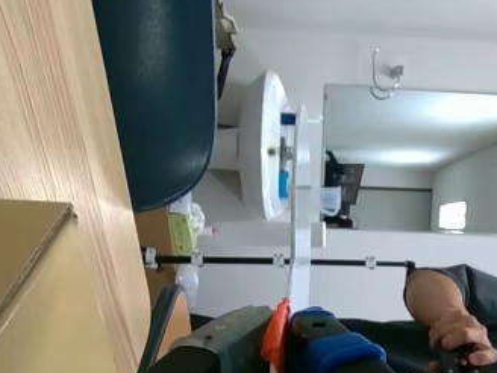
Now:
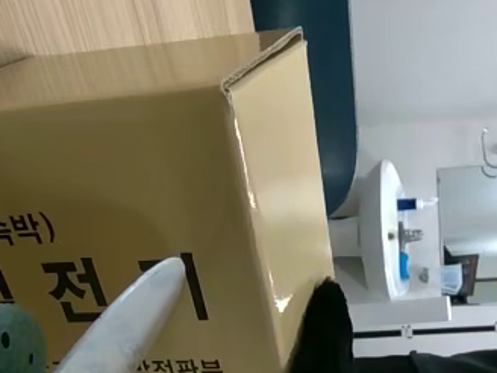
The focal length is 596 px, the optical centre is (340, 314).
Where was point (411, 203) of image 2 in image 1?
[295, 119]
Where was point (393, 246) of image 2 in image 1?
[273, 163]
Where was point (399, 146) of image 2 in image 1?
[287, 53]
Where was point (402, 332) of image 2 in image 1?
[274, 261]
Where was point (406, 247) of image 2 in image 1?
[287, 165]
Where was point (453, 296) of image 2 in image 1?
[331, 219]
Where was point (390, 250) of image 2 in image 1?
[269, 168]
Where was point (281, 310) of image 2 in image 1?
out of view
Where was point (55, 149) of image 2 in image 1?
out of view
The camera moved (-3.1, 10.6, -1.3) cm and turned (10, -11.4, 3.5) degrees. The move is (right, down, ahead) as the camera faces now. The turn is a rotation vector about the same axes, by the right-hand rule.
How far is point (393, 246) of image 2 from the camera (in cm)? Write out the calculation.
Same point in image 1: (273, 163)
Lens distortion: small
With the camera's turn undone = (273, 163) rotated by (-10, 11.4, -3.5) degrees = (387, 271)
Parallax in y = 271 - 246 = 25 px
Pixels from centre = 271 - 314 = -43 px
Depth = (focal length * move down - pixels from centre * move ahead) / parallax = (596 * 10.6 - (-43) * (-1.3)) / 25 = (6317.6 - 55.9) / 25 = 6261.7 / 25 = 250.5 cm
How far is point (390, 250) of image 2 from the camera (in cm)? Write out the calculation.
Same point in image 1: (269, 168)
Lens distortion: small
With the camera's turn undone = (269, 168) rotated by (-10, 11.4, -3.5) degrees = (383, 276)
Parallax in y = 276 - 250 = 26 px
Pixels from centre = 276 - 314 = -38 px
Depth = (focal length * move down - pixels from centre * move ahead) / parallax = (596 * 10.6 - (-38) * (-1.3)) / 26 = (6317.6 - 49.4) / 26 = 6268.2 / 26 = 241.1 cm
